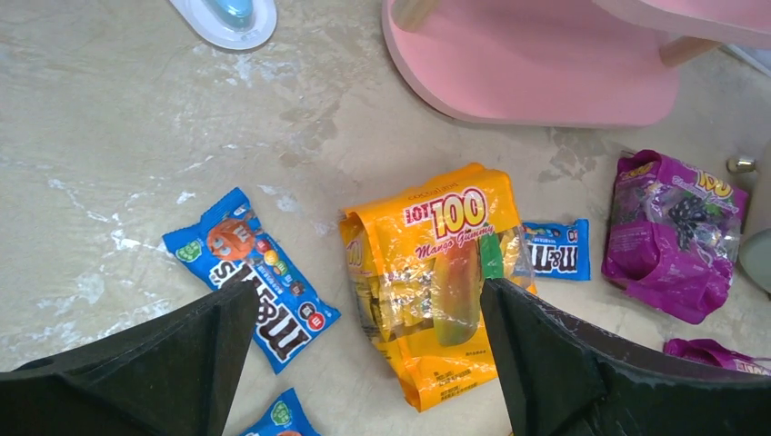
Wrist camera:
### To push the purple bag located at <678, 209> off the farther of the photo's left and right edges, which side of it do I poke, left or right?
right

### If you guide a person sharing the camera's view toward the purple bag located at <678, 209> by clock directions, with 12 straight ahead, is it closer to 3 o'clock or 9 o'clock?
3 o'clock

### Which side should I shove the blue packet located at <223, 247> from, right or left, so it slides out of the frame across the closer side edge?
right

